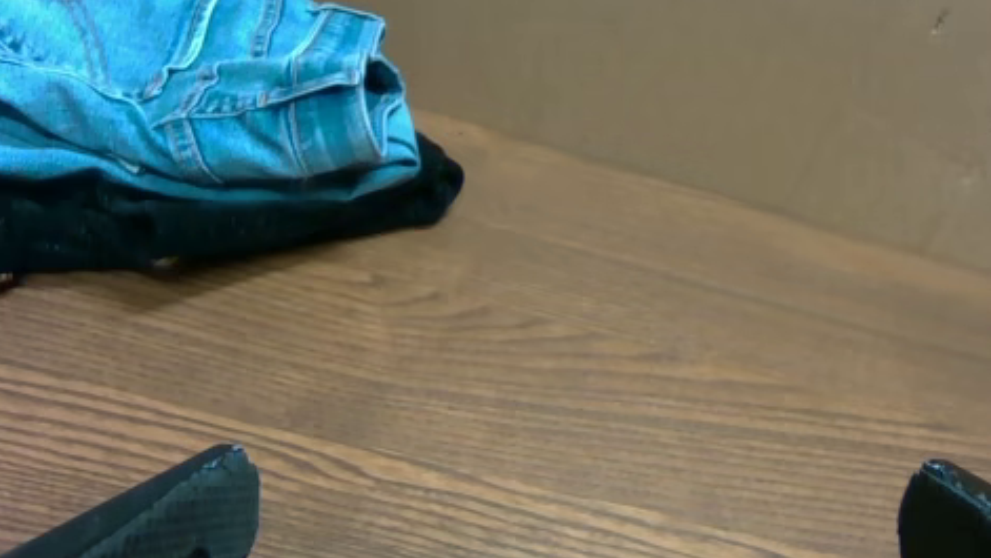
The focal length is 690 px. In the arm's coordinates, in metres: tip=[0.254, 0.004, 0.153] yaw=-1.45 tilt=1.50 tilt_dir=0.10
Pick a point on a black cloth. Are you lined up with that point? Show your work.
Black cloth: at (5, 224)
Spot straight below the gripper: below the image
Gap right in the image ≈ -0.226 m
Gap up in the image ≈ 0.197 m
Image right, in the arm's axes = (cos(yaw), sin(yaw)) = (cos(-1.45), sin(-1.45)) = (0.121, -0.993)
Image up, in the arm's axes = (-sin(yaw), cos(yaw)) = (0.993, 0.121)
Move = gap right × image right + gap up × image up = -0.226 × (0.121, -0.993) + 0.197 × (0.993, 0.121) = (0.168, 0.248) m
Target = tip + move = (0.254, 0.004) + (0.168, 0.248) = (0.422, 0.252) m
Length of the move = √(0.168² + 0.248²) = 0.300 m
Lined up (within 0.02 m)? 0.300 ≥ 0.02, so no
